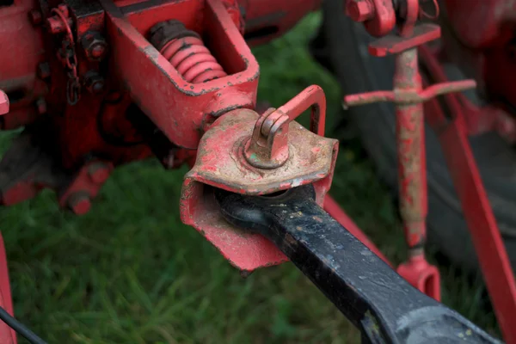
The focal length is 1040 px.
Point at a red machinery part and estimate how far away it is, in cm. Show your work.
Pixel: (254, 179)
Opposite edges: (204, 234), (322, 91)
Apparent span = sqrt((322 - 204)^2 + (234 - 91)^2) = 185 px
Physical span ≈ 23.5 cm
Distance = focal length * physical span / apparent span = 1040 * 23.5 / 185 = 132.1 cm
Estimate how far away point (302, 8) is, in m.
1.821
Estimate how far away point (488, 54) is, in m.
1.907
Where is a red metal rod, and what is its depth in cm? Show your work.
Pixel: (411, 152)
Opposite edges: (406, 51), (413, 254)
Apparent span = sqrt((413 - 406)^2 + (254 - 51)^2) = 203 px
Physical span ≈ 32.4 cm
Distance = focal length * physical span / apparent span = 1040 * 32.4 / 203 = 166.0 cm
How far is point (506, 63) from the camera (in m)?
1.871
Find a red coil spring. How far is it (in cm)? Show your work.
Pixel: (193, 59)
Opposite edges: (166, 44), (221, 76)
Apparent span = sqrt((221 - 166)^2 + (76 - 44)^2) = 64 px
Physical span ≈ 8.8 cm
Distance = focal length * physical span / apparent span = 1040 * 8.8 / 64 = 143.0 cm
